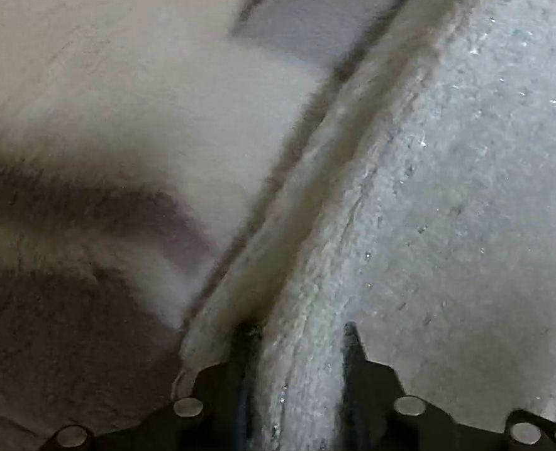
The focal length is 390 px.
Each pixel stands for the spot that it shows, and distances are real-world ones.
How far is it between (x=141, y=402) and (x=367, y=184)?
0.287ft

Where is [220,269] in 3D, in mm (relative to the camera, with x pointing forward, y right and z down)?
(106, -16, 12)

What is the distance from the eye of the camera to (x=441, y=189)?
110 mm

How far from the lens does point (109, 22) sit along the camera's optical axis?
3.32 inches

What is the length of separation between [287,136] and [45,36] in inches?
2.95

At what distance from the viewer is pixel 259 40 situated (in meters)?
0.102

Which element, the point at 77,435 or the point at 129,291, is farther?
the point at 129,291

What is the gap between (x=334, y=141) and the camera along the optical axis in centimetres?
10.6

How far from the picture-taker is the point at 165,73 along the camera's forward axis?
92mm

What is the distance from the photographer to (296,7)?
0.105 meters

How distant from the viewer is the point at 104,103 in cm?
8.7

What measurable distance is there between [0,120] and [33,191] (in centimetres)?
2.1

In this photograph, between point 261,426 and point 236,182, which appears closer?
point 261,426

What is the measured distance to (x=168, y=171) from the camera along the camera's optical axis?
9.6cm

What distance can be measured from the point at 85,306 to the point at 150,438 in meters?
0.044

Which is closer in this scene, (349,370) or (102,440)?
(102,440)

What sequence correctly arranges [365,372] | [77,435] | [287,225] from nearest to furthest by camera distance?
1. [77,435]
2. [365,372]
3. [287,225]

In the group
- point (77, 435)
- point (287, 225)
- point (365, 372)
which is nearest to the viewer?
point (77, 435)

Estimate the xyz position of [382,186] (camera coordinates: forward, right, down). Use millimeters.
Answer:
(90, 25, -9)

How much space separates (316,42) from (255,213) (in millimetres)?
57

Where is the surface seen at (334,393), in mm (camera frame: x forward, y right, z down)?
(84, 13, 40)

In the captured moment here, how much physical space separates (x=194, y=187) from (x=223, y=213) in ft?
0.036

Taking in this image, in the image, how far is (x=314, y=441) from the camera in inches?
3.14
